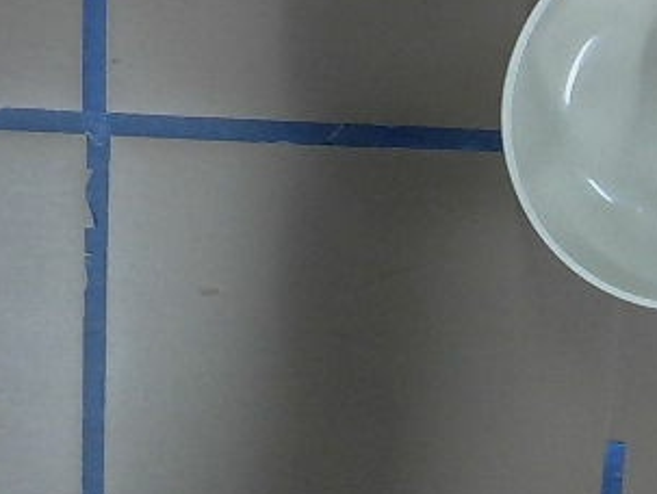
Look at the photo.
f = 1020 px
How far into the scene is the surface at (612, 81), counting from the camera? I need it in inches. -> 17.3 inches
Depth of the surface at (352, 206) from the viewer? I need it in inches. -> 17.9 inches
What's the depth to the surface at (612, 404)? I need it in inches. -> 18.9 inches
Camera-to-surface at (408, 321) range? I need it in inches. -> 18.4 inches
